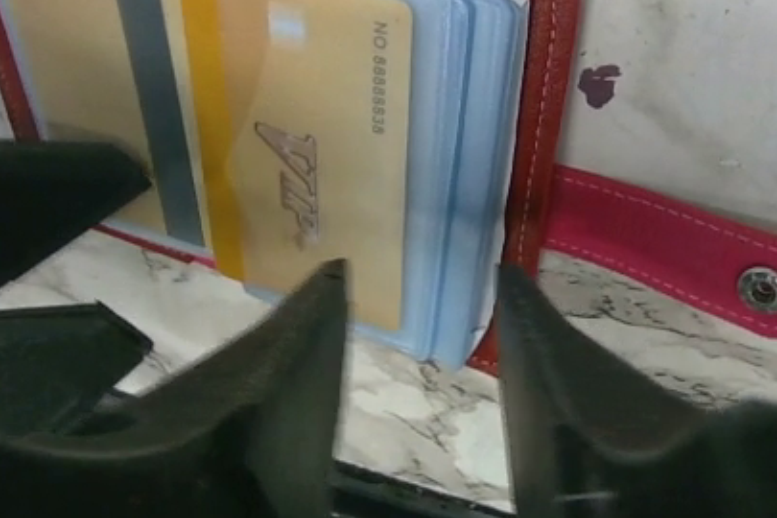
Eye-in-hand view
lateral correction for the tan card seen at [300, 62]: Left: 2.6 cm.
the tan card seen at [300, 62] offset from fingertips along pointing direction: 4.1 cm.
